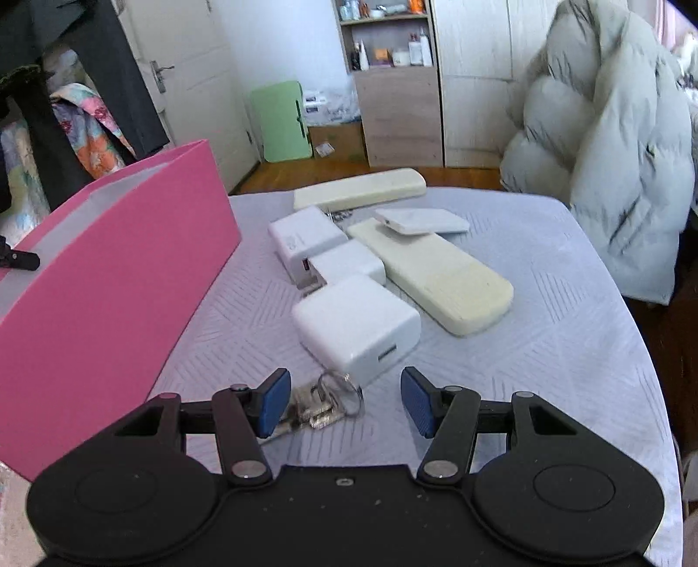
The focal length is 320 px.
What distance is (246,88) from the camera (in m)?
1.903

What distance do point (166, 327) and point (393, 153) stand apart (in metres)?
1.873

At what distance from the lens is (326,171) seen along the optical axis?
196.3cm

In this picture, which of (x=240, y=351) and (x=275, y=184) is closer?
(x=240, y=351)

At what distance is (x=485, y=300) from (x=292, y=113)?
2.310m

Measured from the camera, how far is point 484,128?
4.895 ft

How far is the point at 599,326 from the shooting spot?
166mm

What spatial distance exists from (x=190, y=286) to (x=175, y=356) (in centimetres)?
5.9

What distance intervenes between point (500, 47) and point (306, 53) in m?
1.200

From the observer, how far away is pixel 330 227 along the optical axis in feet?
0.807

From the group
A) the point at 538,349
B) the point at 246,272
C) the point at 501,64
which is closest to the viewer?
the point at 538,349

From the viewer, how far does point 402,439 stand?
5.64 inches

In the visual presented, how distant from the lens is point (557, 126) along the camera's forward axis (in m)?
0.529

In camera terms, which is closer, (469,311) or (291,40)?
(469,311)

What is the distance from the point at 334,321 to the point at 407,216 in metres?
0.126

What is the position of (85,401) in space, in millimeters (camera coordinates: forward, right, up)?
(133, -143, -53)

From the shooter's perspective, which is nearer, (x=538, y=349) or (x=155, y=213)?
(x=538, y=349)

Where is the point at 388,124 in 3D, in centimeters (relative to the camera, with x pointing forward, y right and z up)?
(165.5, 25.6, 103.3)

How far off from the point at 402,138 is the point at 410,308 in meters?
1.837

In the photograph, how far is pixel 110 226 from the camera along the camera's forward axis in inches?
6.02

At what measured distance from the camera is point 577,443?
0.056 metres

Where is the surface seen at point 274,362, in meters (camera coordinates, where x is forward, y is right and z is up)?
(0.191, -0.042, -0.035)

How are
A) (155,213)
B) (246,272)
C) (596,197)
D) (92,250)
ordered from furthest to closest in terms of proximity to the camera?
(596,197)
(246,272)
(155,213)
(92,250)
